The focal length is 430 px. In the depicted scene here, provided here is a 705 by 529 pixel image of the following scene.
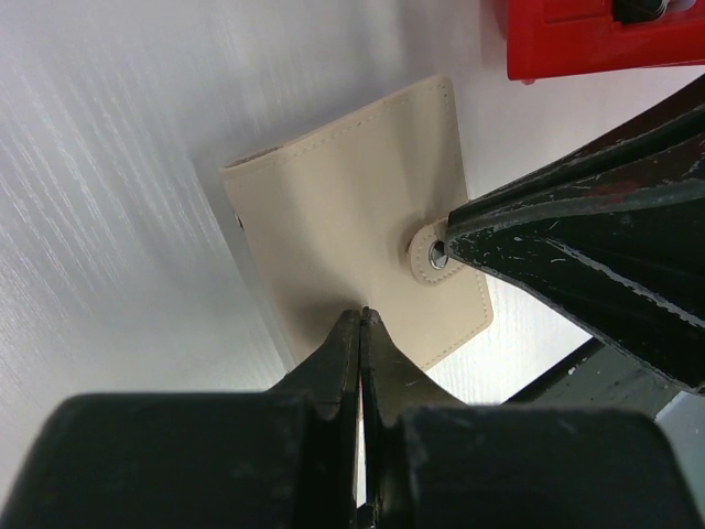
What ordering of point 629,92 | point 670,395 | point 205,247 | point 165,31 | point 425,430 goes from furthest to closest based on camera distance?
point 670,395, point 629,92, point 205,247, point 165,31, point 425,430

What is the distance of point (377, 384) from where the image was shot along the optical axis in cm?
8.3

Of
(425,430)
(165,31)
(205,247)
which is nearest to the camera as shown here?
(425,430)

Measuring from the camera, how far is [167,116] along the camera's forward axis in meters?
0.11

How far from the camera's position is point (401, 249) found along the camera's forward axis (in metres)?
0.15

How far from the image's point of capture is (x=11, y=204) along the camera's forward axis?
4.00 inches

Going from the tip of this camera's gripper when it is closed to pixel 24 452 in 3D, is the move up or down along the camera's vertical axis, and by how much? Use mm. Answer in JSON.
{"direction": "down", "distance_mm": 34}

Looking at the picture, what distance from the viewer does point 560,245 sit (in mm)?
116

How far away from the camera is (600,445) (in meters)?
0.03

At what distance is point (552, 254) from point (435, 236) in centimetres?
4.1

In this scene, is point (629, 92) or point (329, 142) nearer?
point (329, 142)

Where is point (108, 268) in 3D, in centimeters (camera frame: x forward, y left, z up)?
(11.6, 6.8, -0.1)

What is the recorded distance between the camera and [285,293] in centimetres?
13.5

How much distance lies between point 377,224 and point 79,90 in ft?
0.28

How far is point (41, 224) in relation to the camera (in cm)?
10.6

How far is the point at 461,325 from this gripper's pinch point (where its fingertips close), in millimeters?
47

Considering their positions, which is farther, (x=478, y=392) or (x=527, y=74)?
(x=478, y=392)

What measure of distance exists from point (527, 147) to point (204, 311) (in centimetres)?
14.7

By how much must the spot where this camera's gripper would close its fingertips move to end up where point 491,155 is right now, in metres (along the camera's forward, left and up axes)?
(0.027, -0.054, 0.064)

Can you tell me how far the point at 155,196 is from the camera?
11.7cm

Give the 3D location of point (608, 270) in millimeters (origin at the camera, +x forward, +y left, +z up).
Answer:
(110, -65, -1)

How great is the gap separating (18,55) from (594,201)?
0.13m

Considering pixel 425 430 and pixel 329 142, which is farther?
pixel 329 142

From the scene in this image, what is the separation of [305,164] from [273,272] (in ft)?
0.11

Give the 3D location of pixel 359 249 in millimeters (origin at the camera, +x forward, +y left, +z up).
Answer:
(140, 0, 5)

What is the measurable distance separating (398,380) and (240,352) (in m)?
0.08

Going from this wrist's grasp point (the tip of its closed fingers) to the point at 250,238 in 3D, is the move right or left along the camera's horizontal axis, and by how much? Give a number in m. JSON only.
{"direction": "left", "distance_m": 0.032}
